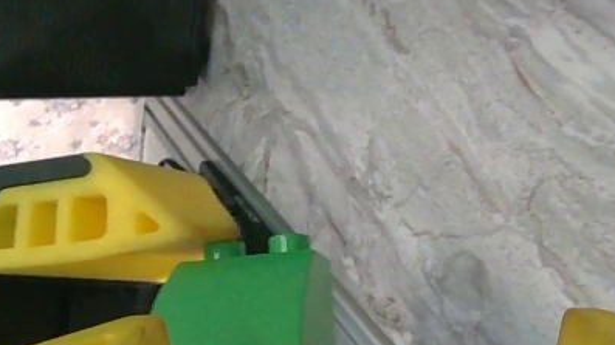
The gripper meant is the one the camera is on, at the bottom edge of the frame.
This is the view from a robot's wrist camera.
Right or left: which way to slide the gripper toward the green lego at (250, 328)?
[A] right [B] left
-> B
